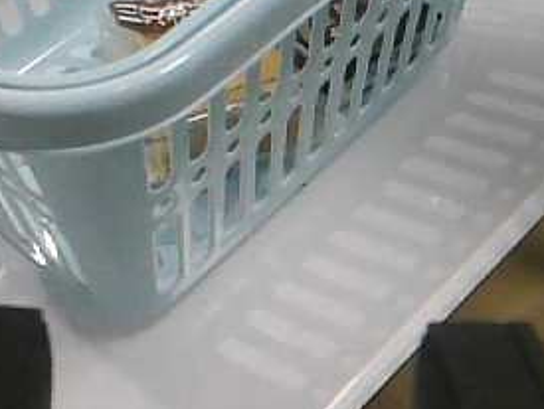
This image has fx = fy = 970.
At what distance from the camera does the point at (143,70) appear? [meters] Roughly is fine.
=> Approximately 0.27 m.
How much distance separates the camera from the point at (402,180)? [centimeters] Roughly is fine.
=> Its depth is about 48 cm.
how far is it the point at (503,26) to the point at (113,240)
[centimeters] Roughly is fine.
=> I get 28 cm.
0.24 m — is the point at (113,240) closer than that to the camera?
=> No.
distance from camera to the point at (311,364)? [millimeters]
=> About 420 mm.
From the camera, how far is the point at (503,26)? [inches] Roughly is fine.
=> Approximately 21 in.
